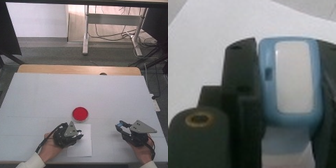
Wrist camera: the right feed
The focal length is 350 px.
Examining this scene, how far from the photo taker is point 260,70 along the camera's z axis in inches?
3.90

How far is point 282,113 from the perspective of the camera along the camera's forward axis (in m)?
0.094

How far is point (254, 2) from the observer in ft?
0.512

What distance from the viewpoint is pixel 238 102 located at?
83 mm

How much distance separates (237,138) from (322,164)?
25 mm

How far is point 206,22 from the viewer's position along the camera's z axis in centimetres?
15.3

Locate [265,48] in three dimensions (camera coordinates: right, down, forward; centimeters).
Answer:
(0.4, -1.0, 10.2)

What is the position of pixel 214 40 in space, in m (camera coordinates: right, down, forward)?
(-0.016, -0.018, 0.148)

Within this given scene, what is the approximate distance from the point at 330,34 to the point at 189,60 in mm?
60

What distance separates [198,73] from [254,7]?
0.131 feet

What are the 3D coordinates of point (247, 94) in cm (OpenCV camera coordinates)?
(-0.1, 0.3, 8.7)

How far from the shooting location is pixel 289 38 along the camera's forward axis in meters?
0.102

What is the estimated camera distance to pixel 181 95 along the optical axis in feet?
0.447

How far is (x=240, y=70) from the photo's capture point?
0.312 ft

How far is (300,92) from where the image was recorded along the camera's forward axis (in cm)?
9.6

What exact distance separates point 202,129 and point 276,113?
27mm
